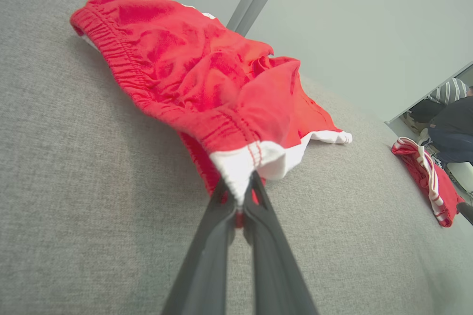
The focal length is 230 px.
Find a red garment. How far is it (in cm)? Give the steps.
Location: (431, 178)
Edges: (402, 137), (454, 216)
Size in pixels = √((454 − 402)² + (216 − 137)²) = 95 px
Real size ≈ 16.3 cm
Distance from the camera = focal length × real size ÷ size in pixels = 230 × 16.3 ÷ 95 = 39.5 cm
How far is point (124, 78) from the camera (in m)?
0.156
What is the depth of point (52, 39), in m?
0.163
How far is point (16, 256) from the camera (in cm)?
9.7
